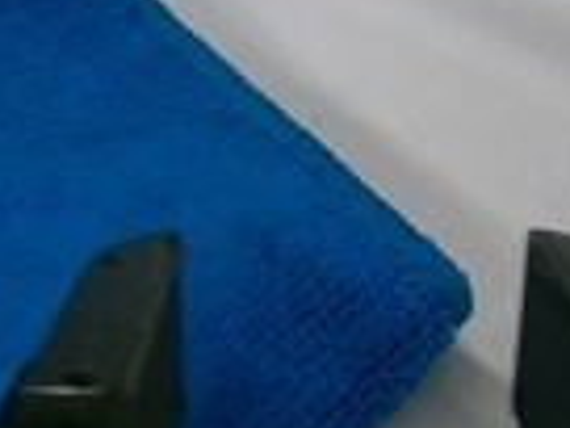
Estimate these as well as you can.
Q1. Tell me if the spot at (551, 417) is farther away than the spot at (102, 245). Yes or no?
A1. no

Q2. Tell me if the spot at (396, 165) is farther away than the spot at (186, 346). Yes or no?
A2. yes

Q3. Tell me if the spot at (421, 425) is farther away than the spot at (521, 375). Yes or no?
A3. yes

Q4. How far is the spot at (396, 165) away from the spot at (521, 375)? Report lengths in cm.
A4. roughly 6.3 centimeters

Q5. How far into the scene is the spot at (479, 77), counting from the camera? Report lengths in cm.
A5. roughly 16.0 centimeters

